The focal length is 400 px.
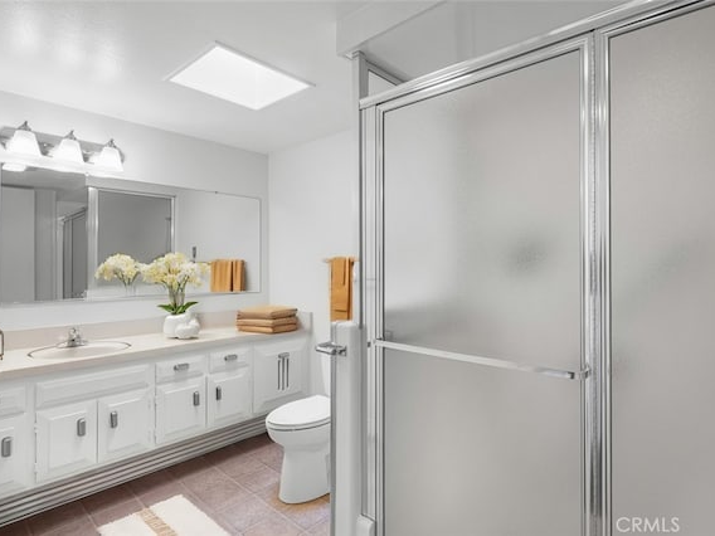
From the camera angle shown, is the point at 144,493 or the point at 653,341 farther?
the point at 144,493

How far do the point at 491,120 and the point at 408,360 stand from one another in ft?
2.84

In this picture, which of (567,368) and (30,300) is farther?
(30,300)

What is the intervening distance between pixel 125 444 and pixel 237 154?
2341mm

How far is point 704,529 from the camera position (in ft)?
2.93

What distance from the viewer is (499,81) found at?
4.04ft

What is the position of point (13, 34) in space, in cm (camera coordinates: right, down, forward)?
(-153, -104, 182)

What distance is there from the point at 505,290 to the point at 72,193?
9.20ft

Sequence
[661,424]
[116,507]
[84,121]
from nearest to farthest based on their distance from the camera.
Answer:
1. [661,424]
2. [116,507]
3. [84,121]

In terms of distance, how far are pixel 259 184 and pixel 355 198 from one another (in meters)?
2.24

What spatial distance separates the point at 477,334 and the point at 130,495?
2.33m

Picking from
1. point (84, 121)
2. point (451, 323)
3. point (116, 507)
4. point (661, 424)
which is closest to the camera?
point (661, 424)

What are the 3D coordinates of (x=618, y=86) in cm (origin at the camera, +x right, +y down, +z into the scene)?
(67, -46, 101)

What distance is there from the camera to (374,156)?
5.28ft

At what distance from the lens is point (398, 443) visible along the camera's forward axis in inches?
58.7

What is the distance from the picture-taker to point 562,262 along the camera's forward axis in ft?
3.59

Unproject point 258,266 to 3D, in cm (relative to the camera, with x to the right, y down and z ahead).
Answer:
(-88, -2, 362)

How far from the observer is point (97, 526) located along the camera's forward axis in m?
2.09

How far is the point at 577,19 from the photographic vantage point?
1.14 meters

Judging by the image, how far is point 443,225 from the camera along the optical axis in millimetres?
1374

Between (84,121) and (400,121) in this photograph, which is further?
(84,121)

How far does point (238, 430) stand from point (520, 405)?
7.98 ft

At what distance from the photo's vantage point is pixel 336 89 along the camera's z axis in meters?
2.38
